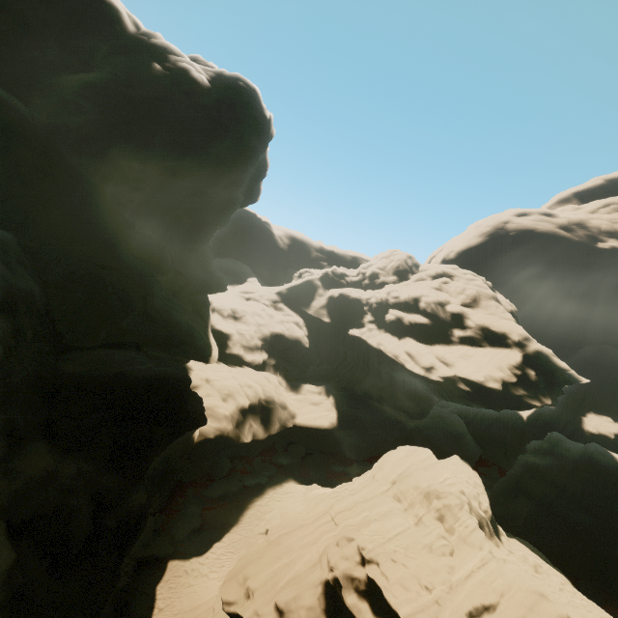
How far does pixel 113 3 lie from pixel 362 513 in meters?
37.3

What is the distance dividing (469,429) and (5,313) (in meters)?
53.9

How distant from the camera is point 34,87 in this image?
1820 cm

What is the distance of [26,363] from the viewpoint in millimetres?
11977

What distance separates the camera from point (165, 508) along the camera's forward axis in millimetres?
19734

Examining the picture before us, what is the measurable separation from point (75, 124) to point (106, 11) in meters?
11.6

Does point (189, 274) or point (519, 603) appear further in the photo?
point (189, 274)

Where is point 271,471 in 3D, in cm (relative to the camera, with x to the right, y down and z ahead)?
(-321, 1403, 2664)

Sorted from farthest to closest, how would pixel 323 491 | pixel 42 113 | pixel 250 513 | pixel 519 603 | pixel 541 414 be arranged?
1. pixel 541 414
2. pixel 323 491
3. pixel 250 513
4. pixel 42 113
5. pixel 519 603

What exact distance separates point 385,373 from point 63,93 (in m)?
35.5

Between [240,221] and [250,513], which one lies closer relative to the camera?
[250,513]

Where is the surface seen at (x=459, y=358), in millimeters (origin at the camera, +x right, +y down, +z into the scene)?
(14145, 4685, 29109)

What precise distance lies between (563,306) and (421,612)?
74.2 m

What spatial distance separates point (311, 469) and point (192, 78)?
3417cm

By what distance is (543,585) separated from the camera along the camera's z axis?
48.5ft

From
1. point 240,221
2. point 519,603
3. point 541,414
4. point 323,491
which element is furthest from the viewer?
point 240,221

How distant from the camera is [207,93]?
77.0ft

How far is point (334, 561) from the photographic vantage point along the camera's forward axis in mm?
13055

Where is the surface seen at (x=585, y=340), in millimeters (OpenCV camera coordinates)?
(54390, 6170, 60750)

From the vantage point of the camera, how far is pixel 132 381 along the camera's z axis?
1371 centimetres

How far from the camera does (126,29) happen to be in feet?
75.5

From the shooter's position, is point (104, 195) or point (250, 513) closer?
point (104, 195)

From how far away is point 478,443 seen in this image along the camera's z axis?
45938 mm
